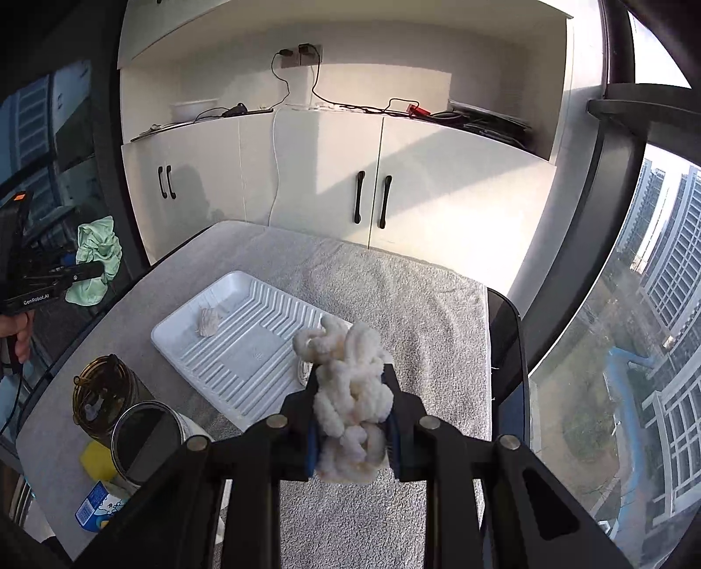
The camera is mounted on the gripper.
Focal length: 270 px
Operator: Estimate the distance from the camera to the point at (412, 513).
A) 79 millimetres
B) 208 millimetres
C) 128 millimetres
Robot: B
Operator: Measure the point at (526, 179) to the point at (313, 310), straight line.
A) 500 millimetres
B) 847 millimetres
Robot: A
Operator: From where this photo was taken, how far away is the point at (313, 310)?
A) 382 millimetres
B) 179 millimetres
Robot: A
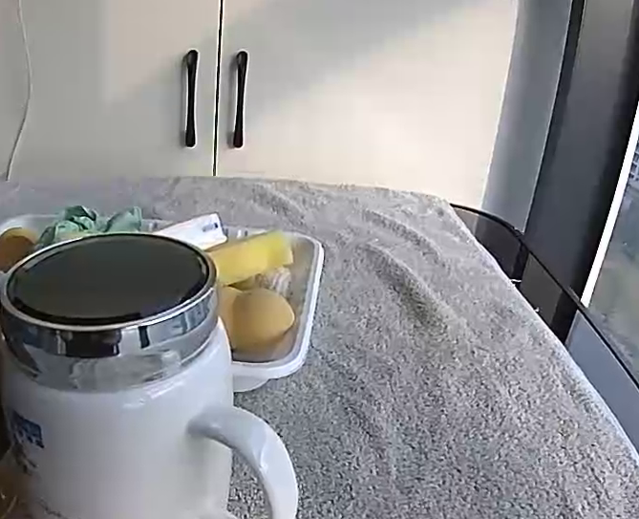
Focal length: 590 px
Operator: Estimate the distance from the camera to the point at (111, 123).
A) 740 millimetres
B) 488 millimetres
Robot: A
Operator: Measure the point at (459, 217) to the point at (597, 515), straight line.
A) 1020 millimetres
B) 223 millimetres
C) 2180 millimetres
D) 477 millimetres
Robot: D
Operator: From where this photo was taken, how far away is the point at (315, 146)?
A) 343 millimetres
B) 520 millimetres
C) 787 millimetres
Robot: C
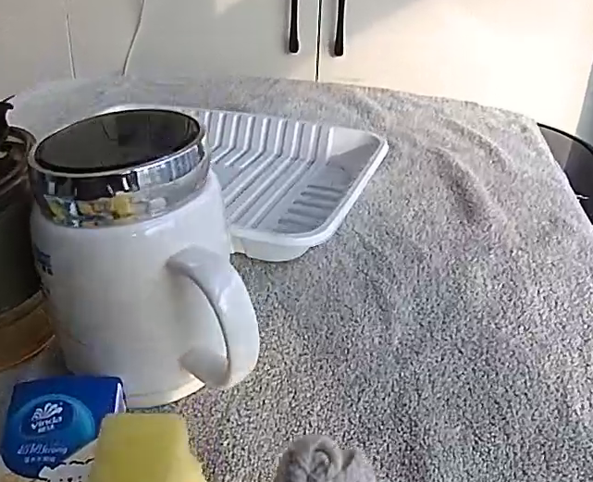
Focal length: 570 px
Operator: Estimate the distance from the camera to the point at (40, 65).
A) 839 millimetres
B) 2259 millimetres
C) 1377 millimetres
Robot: A
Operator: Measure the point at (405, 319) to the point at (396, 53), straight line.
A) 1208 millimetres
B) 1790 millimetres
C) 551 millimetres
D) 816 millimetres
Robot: C
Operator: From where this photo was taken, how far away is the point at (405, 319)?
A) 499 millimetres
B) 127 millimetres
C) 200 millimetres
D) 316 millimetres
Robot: D
